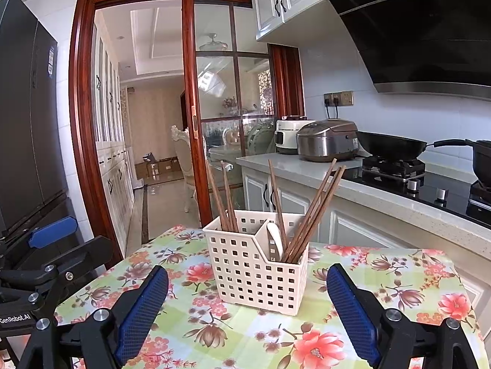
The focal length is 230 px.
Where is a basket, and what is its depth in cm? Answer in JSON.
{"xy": [250, 277], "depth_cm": 33.6}
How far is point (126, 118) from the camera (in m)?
4.504
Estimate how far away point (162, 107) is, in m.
5.231
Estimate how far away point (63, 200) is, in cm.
101.1
